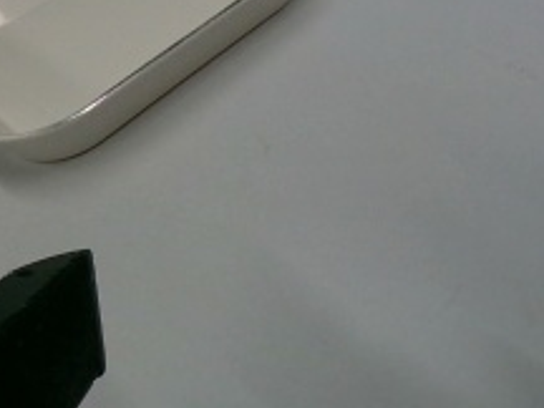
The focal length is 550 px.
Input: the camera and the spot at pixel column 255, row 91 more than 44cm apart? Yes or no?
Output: no
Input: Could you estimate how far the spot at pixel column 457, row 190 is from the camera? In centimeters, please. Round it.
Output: 15cm from the camera.
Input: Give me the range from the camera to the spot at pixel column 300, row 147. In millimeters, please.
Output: The spot at pixel column 300, row 147 sits about 175mm away.
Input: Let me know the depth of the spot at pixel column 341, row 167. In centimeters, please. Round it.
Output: The depth is 17cm.
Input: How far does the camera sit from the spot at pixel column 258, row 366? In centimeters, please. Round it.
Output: The depth is 13cm.
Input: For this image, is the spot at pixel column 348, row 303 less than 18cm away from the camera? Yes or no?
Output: yes
